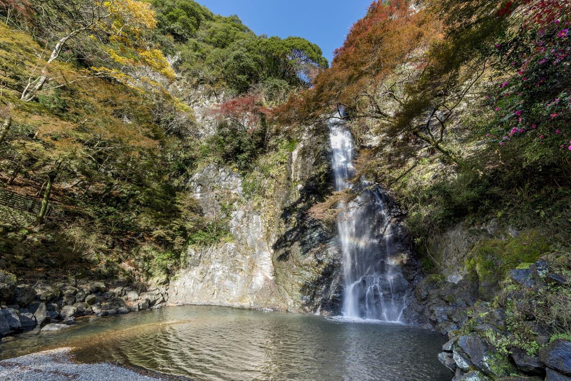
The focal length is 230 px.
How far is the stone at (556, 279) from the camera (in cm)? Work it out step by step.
Endpoints: (546, 274), (567, 281)
True size ≈ 35.5 cm
Apparent size = √((567 - 546)² + (281 - 274)²) = 22 px
Depth = focal length × true size / apparent size = 230 × 35.5 / 22 = 371.1 cm
